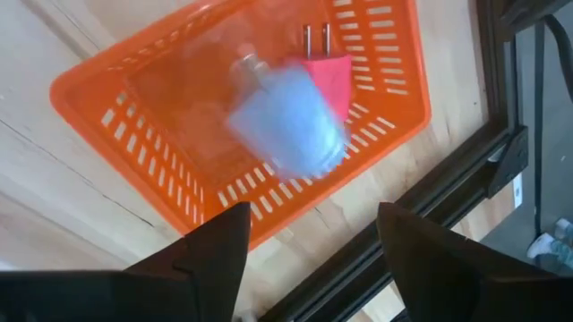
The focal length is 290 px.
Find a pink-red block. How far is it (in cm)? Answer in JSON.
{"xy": [336, 76], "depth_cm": 16.5}
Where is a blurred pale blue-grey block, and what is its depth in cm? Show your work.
Pixel: (286, 121)
Endpoints: (256, 88), (335, 167)
Size in pixels = sqrt((335 - 256)^2 + (167 - 88)^2) = 112 px
True size: about 6.4 cm
Depth = focal length * true size / size in pixels = 290 * 6.4 / 112 = 16.6 cm
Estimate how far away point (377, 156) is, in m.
0.171
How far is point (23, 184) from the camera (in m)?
0.152
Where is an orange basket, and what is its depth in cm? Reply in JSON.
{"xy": [224, 193], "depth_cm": 19.1}
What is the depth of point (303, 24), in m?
0.172
